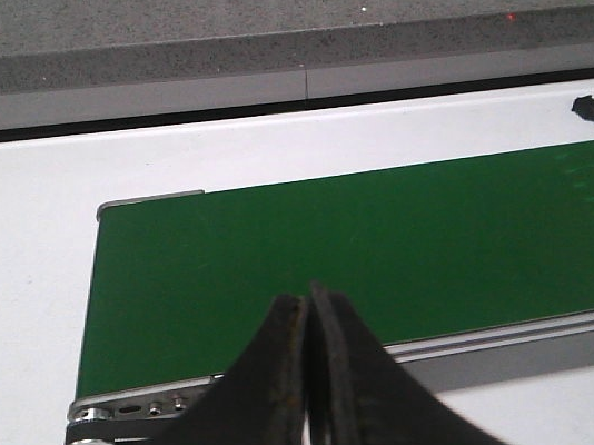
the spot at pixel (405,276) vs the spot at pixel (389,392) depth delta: 28.0 centimetres
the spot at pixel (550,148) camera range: 43.4 centimetres
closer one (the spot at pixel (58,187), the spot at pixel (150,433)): the spot at pixel (150,433)
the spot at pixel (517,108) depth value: 58.9 centimetres
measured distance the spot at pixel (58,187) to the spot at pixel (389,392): 51.7 centimetres
